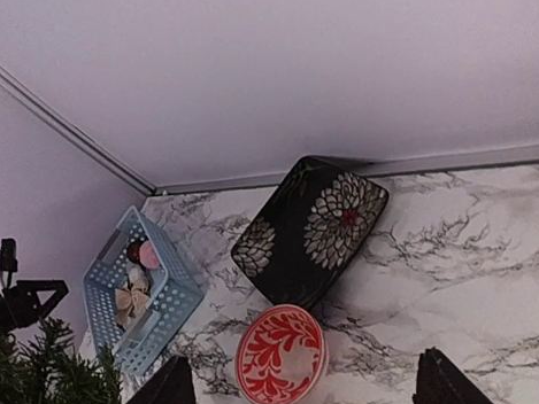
Q: Figure out the distance from the fingertips to the dark flowered square plate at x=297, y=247. In millimetres, please.
A: 432
